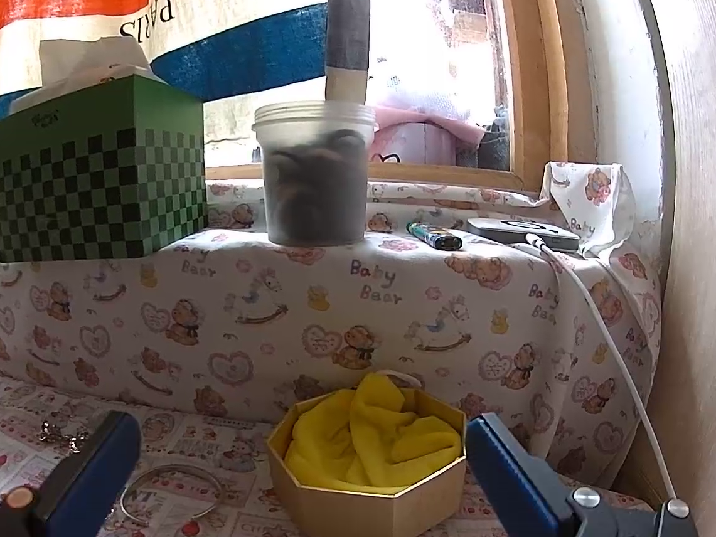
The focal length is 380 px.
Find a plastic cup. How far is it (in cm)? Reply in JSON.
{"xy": [315, 145], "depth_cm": 25.0}
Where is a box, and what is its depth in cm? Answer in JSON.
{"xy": [95, 173], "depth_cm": 23.4}
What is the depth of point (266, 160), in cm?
27.0
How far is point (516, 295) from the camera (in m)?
0.24
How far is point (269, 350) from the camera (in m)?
0.28
